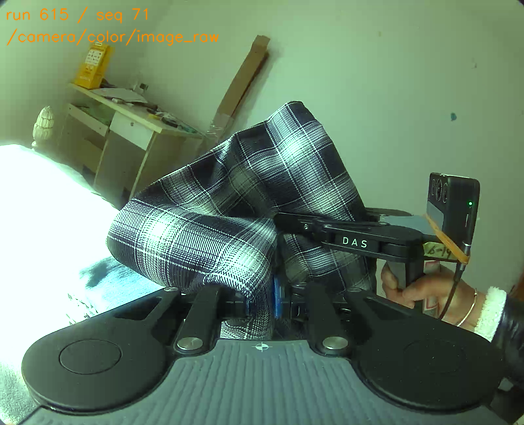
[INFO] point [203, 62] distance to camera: 122.8 centimetres
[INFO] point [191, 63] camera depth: 123.8 centimetres
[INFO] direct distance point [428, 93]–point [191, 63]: 140.6 centimetres
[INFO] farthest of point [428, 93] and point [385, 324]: Point [428, 93]
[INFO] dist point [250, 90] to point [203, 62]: 36.3 centimetres
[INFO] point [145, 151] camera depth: 100.9 centimetres
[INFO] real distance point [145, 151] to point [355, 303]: 114.0 centimetres
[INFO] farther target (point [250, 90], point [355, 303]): Point [250, 90]
